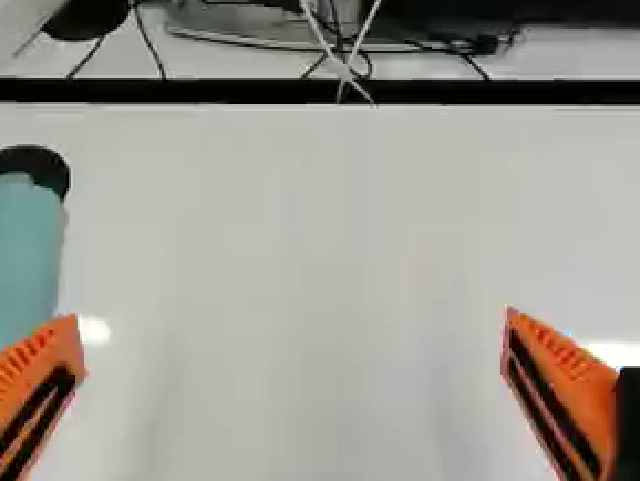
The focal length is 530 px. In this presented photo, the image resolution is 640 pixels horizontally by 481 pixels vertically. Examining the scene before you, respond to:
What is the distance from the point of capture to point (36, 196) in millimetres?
363

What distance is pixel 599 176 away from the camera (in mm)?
419

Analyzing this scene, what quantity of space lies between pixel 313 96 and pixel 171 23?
156 mm

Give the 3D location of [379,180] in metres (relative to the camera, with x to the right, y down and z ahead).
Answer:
(0.045, -0.047, 0.406)

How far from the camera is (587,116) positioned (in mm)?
456

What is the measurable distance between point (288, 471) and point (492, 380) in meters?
0.133

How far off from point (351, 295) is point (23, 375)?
23.5cm

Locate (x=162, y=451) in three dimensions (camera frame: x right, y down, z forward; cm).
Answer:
(-8.8, 11.7, 29.7)

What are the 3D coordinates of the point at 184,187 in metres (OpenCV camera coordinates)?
(-0.102, -0.041, 0.391)

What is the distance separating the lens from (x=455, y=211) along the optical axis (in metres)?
0.395

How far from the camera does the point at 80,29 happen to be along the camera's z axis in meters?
0.482

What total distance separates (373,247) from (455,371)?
0.097 m

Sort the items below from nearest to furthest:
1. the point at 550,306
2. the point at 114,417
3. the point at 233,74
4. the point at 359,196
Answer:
1. the point at 114,417
2. the point at 550,306
3. the point at 359,196
4. the point at 233,74

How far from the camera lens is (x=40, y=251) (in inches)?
13.58

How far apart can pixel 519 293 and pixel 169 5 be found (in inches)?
16.10

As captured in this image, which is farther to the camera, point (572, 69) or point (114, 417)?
point (572, 69)

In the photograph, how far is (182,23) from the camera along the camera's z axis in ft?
1.582

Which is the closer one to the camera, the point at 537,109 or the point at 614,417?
the point at 614,417

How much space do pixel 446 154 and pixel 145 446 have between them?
29.9 cm

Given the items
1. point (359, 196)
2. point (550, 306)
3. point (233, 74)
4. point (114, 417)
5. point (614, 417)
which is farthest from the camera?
point (233, 74)

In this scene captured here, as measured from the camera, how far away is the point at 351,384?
324 millimetres

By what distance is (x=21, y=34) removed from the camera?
0.461 meters
